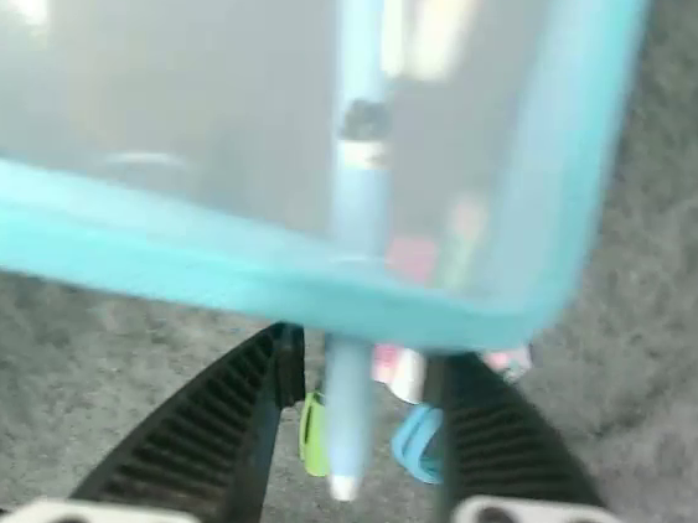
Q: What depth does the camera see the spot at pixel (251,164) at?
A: It's about 17.4 cm away.
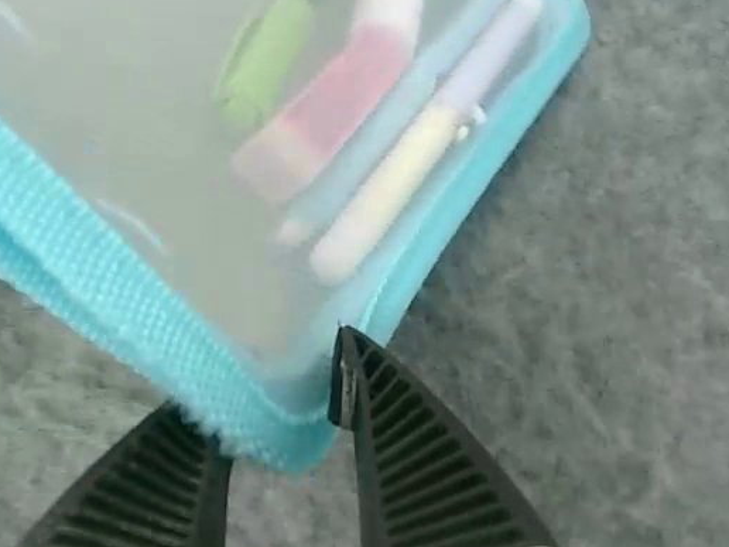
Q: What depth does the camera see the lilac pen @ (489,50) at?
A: It's about 20.5 cm away.
